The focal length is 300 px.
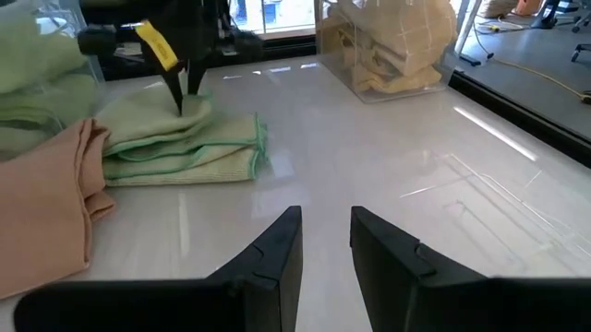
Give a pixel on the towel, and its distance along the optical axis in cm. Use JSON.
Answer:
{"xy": [175, 138], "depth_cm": 32.0}

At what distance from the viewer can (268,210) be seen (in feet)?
0.896

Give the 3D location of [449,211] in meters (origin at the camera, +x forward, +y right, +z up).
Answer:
(0.271, 0.134, -0.041)

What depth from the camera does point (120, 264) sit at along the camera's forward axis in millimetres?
230

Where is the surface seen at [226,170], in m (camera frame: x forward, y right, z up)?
(0.299, -0.074, -0.004)

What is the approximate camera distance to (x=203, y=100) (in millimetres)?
351

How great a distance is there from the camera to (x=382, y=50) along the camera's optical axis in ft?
1.306

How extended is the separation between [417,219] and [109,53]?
34.1 cm

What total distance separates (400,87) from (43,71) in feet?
1.393

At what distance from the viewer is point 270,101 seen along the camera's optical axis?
440mm

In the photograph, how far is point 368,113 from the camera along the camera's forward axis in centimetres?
41.2

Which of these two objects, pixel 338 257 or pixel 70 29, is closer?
pixel 338 257

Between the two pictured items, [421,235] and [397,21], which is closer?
[421,235]

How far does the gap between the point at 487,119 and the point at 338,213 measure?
27.1 centimetres

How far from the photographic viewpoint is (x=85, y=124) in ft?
0.931

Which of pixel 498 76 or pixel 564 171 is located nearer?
pixel 564 171

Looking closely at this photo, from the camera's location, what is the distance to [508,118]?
1.292 ft

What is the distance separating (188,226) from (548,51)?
4.038 meters
